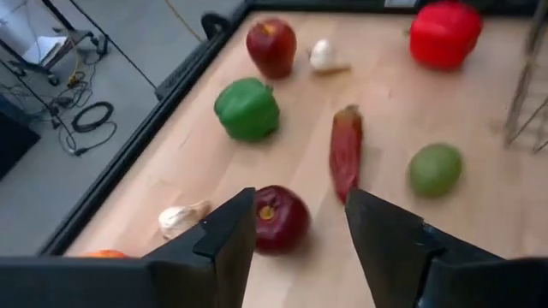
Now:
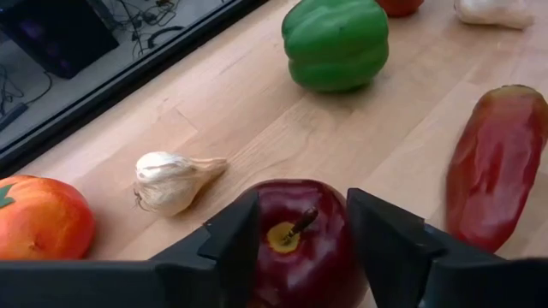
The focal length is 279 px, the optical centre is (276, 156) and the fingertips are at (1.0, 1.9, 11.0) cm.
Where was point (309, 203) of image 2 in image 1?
[272, 195]
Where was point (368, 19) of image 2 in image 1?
[261, 97]
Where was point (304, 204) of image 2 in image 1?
[270, 196]
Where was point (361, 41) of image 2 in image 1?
[261, 108]
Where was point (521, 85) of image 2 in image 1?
[347, 108]
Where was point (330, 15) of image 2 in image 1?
[240, 101]
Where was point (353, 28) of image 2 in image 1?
[254, 104]
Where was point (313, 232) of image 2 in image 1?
[278, 205]
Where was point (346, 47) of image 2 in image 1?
[255, 114]
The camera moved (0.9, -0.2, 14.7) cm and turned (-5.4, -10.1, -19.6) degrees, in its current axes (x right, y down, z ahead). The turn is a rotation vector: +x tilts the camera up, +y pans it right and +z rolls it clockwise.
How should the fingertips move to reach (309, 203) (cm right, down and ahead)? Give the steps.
In image 1: (272, 195)
Lens distortion: small
Corrected for the turn = (272, 195) rotated by (5.4, 10.1, 19.6) degrees = (312, 174)
Parallax in y = 174 − 203 = -29 px
Pixels from centre = 174 − 156 = 18 px
Depth = (focal length × move down − pixels from centre × move ahead) ÷ parallax = (279 × (-0.2) − 18 × 14.7) ÷ (-29) = (-55.8 − 264.6) ÷ (-29) = -320.4 ÷ (-29) = 11.0 cm
Right of the camera = (x − centre x) × depth ÷ focal length = (309 − 276) × 11.0 ÷ 279 = 1.3 cm
Down from the camera = (y − centre y) × depth ÷ focal length = (203 − 156) × 11.0 ÷ 279 = 1.9 cm
Offset = (right, down, depth) − fingertips = (1.3, 1.9, 11.0) − (1.0, 1.9, 11.0) = (0.3, 0.0, 0.0) cm
Between the fingers? yes
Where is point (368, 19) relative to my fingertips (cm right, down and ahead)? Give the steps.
In image 1: (261, 97)
Lens distortion: small
Corrected for the turn = (261, 97) rotated by (5.4, 10.1, 19.6) degrees = (336, 75)
Parallax in y = 75 − 19 = 56 px
Pixels from centre = 75 − 156 = -81 px
Depth = (focal length × move down − pixels from centre × move ahead) ÷ parallax = (279 × (-0.2) − (-81) × 14.7) ÷ 56 = (-55.8 − (-1190.7)) ÷ 56 = 1134.9 ÷ 56 = 20.3 cm
Right of the camera ≈ 6.8 cm
Down from the camera ≈ -10.2 cm
Offset = (right, down, depth) − fingertips = (6.8, -10.2, 20.3) − (1.0, 1.9, 11.0) = (5.8, -12.1, 9.3) cm
Between the fingers? no
